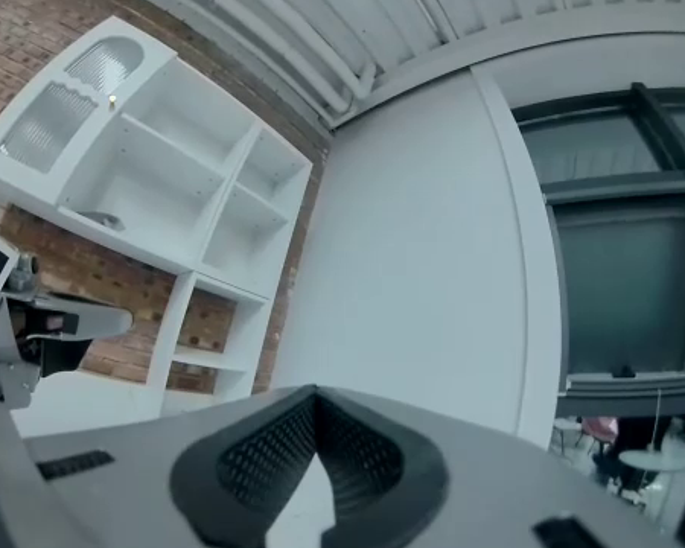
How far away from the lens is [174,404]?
64.7 cm

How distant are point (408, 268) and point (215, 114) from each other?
37.99 inches

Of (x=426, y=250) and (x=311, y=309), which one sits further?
(x=311, y=309)

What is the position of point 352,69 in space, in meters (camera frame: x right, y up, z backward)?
(0.088, 1.404, -1.277)

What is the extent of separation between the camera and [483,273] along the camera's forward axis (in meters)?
0.67

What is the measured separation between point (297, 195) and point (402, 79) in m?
1.04

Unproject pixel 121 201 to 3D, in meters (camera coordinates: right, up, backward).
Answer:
(-0.745, 0.249, -0.566)

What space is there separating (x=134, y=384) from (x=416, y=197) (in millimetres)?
1290

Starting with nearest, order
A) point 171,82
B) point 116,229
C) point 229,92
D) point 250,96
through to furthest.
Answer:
point 116,229 → point 171,82 → point 229,92 → point 250,96

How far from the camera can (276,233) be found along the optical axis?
0.89m

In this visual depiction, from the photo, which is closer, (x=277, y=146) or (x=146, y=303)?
(x=146, y=303)

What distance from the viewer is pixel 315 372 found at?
92.4cm

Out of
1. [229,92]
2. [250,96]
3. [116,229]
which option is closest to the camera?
[116,229]

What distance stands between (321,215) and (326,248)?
249 mm

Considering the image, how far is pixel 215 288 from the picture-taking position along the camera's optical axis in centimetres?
68.8

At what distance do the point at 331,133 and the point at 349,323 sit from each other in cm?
141.7

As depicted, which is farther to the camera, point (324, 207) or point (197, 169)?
point (324, 207)

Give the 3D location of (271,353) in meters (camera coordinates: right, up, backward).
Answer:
(-0.361, -0.412, -1.110)

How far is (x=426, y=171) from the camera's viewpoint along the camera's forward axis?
0.95 m

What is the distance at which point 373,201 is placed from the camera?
1090 millimetres

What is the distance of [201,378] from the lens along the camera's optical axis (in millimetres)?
813

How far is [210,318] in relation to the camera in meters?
0.87

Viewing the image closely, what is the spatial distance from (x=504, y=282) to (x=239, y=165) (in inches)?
36.83
